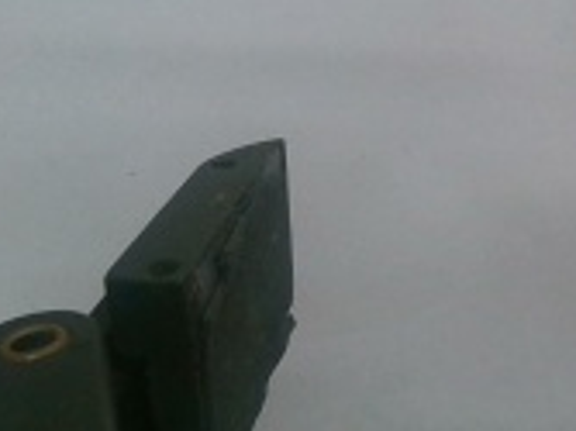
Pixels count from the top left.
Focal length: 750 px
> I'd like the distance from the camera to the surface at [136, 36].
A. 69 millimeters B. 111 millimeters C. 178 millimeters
C
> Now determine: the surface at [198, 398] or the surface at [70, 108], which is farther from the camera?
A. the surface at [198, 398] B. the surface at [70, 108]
B
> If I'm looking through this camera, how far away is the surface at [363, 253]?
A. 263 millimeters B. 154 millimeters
B
